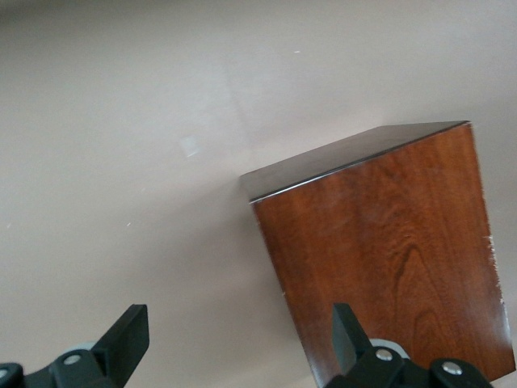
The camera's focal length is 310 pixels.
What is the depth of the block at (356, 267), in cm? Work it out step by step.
True span ≈ 25.8 cm
Endpoints: (280, 282), (491, 242)
Apparent span = √((491 − 280)² + (282 − 242)²) = 215 px
Distance from the camera = focal length × true span ÷ apparent span = 310 × 25.8 ÷ 215 = 37.2 cm
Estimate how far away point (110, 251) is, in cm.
52.7
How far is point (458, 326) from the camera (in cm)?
38.9
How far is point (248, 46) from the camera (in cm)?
49.5
